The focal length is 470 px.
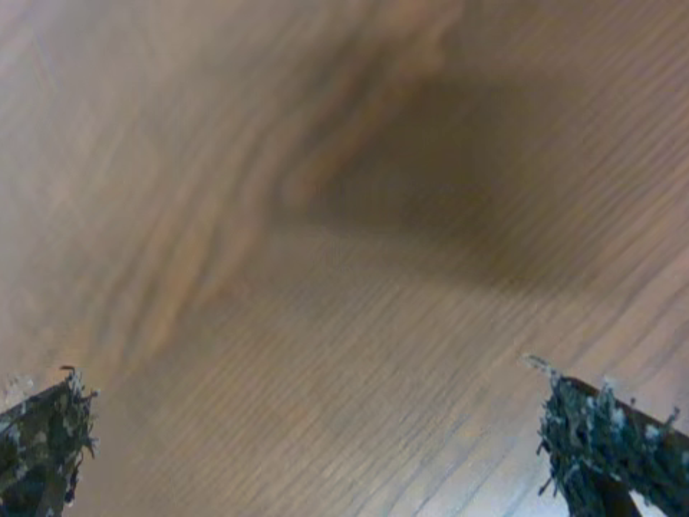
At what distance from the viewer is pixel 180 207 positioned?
23.9 centimetres

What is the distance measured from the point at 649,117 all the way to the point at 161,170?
221 millimetres

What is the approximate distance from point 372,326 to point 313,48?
0.14 meters

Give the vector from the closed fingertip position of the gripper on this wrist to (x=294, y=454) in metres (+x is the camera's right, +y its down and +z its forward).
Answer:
(-0.013, 0.053, 0.111)

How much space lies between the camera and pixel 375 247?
8.08 inches

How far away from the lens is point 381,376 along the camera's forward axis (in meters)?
0.20

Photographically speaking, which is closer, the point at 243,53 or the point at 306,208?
the point at 306,208

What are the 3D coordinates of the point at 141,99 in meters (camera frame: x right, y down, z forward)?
(-0.116, -0.091, 0.256)

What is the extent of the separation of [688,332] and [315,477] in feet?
0.50

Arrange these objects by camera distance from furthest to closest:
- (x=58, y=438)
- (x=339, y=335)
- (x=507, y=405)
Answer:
(x=339, y=335), (x=507, y=405), (x=58, y=438)

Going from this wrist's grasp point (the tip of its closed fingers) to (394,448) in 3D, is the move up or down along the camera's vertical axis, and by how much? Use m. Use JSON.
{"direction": "down", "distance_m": 0.044}

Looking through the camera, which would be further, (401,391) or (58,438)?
(401,391)

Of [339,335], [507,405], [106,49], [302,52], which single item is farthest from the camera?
[106,49]

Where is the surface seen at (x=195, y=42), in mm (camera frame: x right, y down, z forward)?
(-82, -119, 248)

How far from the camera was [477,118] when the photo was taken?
19.8 cm

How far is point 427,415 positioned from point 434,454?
0.049 ft

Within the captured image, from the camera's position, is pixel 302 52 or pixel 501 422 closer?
pixel 501 422

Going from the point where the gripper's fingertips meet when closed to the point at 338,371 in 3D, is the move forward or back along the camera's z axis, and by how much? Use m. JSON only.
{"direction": "forward", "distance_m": 0.110}

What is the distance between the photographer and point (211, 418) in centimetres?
22.0

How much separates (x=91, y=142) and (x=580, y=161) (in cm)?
25.5

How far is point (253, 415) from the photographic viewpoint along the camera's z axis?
214mm

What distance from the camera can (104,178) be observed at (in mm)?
258

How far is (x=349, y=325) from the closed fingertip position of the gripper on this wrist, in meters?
0.11

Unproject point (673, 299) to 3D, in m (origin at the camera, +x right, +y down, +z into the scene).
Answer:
(0.114, 0.014, 0.171)

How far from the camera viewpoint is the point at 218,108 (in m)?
0.24

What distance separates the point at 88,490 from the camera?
0.24 metres
